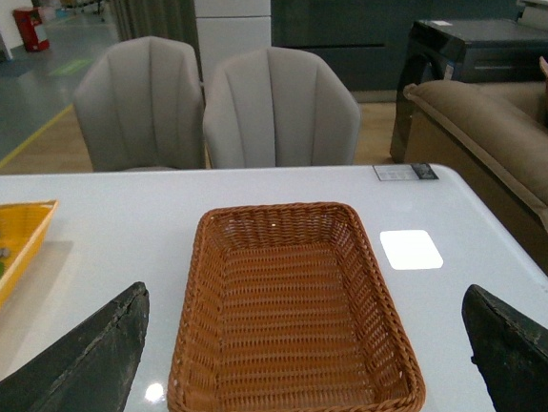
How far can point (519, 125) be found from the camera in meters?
1.134

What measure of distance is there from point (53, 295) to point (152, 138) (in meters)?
0.986

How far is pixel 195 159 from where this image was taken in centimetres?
137.0

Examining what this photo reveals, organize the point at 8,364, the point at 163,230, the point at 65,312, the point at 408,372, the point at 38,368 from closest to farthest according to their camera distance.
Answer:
the point at 38,368
the point at 408,372
the point at 8,364
the point at 65,312
the point at 163,230

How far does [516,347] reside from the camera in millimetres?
79

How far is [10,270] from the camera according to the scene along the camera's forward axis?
520mm

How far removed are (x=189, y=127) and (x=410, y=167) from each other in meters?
0.780

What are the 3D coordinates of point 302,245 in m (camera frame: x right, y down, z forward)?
(0.046, 0.065, 0.619)

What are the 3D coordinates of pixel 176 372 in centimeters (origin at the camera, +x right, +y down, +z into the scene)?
(-9.6, 16.4, 37.0)

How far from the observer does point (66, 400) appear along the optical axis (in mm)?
65

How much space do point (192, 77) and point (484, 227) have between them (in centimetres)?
99.5

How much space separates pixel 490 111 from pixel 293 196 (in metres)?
0.843

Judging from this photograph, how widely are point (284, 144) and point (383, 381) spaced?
86.0 cm

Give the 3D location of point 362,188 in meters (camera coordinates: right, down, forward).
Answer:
(0.188, -0.037, 0.805)

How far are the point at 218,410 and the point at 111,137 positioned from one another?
1.260 metres

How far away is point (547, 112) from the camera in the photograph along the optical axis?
127.5 cm

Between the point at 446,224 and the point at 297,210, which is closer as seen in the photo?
the point at 297,210

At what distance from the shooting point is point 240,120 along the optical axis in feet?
3.710

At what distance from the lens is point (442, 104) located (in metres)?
1.387

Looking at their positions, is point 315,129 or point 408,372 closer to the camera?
point 408,372

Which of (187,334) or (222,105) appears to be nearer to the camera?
(187,334)

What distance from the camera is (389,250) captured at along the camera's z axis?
0.626 m

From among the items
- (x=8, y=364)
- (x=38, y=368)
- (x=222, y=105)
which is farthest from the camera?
(x=222, y=105)
